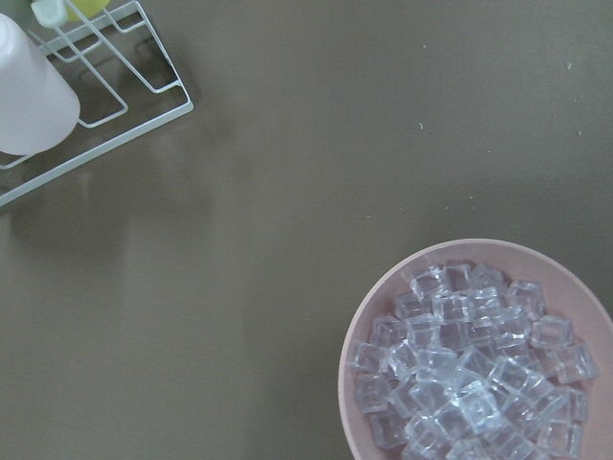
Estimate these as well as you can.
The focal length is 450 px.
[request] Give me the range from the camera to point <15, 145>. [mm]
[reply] It's about 333 millimetres away.
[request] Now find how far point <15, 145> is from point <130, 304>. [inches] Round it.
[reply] approx 6 inches
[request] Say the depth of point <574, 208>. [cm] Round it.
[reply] I'd say 42 centimetres.
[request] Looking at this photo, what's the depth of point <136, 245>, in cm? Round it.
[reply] Point <136, 245> sits about 42 centimetres away.
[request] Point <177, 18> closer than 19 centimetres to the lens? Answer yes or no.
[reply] No.
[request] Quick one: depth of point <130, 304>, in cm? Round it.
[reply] The camera is 41 centimetres from point <130, 304>.
